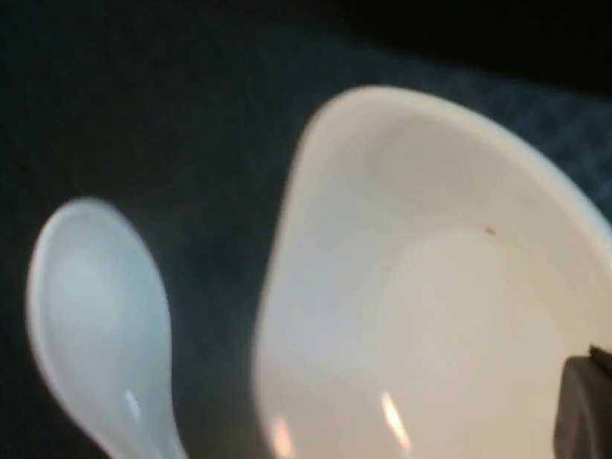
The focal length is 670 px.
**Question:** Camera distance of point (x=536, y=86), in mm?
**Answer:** About 213 mm

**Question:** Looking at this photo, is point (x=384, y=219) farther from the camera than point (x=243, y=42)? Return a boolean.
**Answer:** False

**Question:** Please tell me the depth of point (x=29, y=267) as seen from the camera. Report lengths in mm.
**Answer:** About 233 mm

